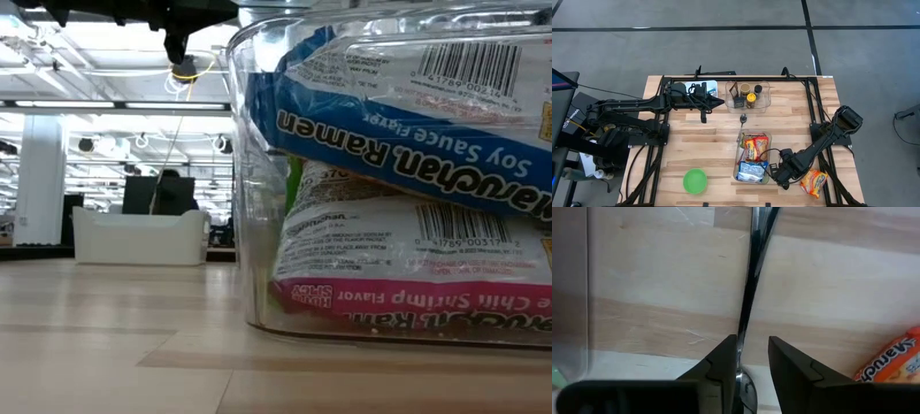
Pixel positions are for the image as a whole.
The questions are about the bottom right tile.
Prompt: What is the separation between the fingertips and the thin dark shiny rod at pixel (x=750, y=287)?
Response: 35 mm

